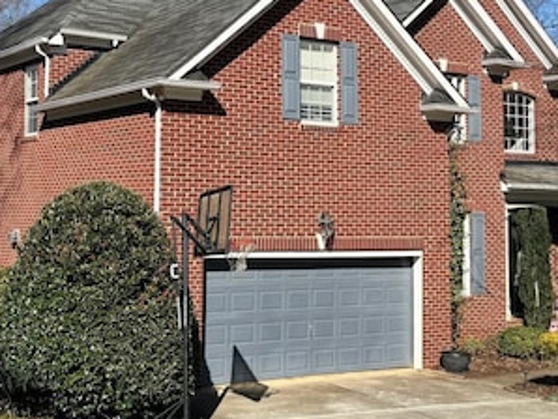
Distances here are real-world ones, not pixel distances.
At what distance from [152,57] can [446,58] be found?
7.47 metres

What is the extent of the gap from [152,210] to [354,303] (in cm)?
488

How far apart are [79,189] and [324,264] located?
16.9 feet

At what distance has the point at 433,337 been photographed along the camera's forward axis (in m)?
17.1

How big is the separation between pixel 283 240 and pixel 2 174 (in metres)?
7.46

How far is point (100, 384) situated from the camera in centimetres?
1107

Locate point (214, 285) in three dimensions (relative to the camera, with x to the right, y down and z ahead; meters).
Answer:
(-1.04, 1.21, 14.47)

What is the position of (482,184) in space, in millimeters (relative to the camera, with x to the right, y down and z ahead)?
(4341, -555, 19603)

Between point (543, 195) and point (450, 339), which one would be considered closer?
point (450, 339)

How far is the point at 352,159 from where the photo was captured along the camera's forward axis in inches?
628

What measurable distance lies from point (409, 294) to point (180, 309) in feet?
20.6

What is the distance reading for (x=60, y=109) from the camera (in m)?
16.8

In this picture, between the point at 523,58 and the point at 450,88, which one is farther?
the point at 523,58

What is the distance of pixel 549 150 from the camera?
22329 mm

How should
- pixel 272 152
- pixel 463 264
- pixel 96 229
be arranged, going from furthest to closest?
pixel 463 264 > pixel 272 152 > pixel 96 229

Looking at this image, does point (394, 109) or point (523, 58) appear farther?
point (523, 58)

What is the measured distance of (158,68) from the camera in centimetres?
1423

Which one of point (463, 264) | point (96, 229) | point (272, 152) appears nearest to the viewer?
point (96, 229)

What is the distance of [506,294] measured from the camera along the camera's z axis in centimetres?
1973

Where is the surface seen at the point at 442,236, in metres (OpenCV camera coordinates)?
(3.08, 0.50, 17.25)

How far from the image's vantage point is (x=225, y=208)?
40.2 ft

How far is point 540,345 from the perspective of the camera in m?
16.1

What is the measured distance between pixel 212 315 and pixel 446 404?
3821 mm
